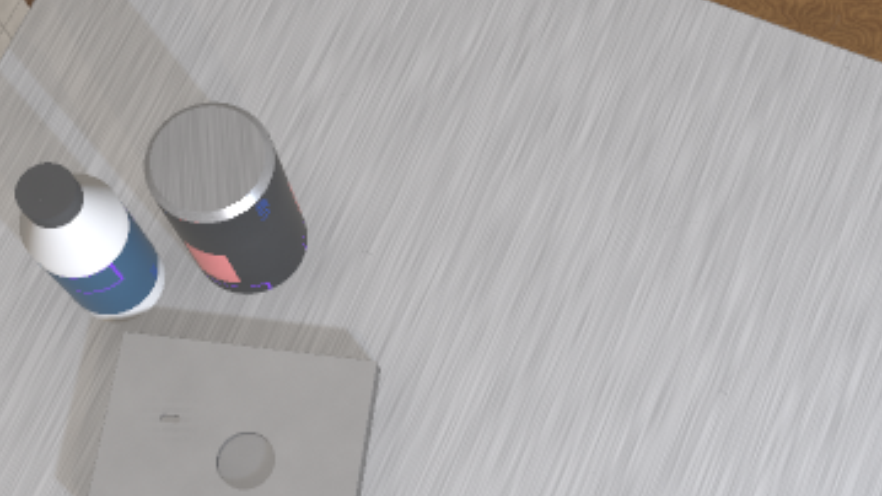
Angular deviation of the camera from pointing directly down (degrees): 20
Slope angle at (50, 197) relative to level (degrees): 0
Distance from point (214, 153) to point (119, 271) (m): 0.09
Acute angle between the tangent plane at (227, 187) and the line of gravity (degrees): 90
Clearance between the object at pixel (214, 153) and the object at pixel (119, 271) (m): 0.02
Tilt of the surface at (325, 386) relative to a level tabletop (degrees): 0
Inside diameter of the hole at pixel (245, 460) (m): 0.03
